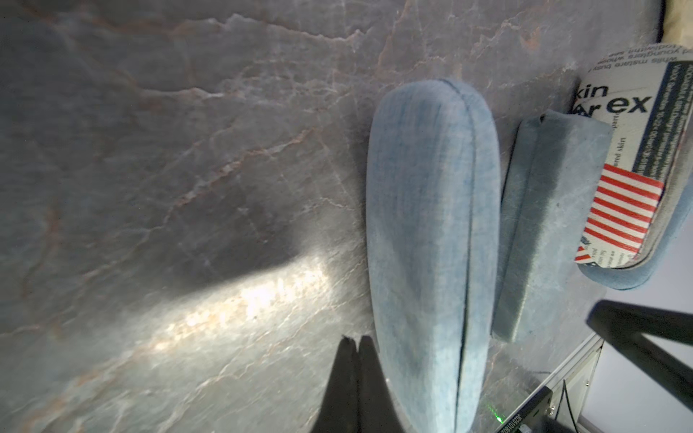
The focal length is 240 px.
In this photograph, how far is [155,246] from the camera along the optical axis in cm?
9.0

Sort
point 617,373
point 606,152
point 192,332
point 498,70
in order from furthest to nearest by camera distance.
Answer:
1. point 617,373
2. point 606,152
3. point 498,70
4. point 192,332

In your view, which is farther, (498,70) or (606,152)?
(606,152)

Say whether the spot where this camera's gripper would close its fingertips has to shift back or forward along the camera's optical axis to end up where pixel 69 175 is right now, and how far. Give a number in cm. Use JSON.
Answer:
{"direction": "back", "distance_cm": 2.0}

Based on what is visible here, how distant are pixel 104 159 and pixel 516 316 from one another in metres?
0.242

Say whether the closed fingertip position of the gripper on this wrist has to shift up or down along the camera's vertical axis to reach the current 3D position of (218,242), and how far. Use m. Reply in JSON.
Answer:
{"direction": "up", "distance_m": 0.039}

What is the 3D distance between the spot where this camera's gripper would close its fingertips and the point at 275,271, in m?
0.047

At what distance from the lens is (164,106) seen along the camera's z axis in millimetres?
82

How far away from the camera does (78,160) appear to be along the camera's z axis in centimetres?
7.6

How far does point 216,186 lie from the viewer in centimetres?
9.5

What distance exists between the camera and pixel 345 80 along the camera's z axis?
109 millimetres

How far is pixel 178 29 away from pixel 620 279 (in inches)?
15.20

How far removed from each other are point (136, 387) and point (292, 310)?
0.066 m

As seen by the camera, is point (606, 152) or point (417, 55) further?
point (606, 152)

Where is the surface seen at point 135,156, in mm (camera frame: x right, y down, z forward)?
(-72, -18, 82)

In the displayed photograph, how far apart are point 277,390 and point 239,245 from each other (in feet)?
0.271

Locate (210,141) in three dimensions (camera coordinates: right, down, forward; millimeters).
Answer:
(-52, -25, 90)

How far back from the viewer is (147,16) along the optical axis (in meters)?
0.075

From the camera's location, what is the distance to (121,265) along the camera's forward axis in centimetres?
8.7

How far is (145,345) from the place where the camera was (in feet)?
0.317

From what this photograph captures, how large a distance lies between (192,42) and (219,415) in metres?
0.152

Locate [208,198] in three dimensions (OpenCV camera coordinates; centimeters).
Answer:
(-5.5, -0.5, 9.5)

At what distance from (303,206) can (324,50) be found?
0.207ft

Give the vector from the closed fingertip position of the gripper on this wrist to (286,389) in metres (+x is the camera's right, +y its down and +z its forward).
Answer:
(-0.035, 0.041, 0.039)

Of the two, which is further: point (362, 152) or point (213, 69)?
point (362, 152)

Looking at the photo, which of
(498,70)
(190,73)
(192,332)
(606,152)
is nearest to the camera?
(190,73)

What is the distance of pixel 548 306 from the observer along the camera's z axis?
197 millimetres
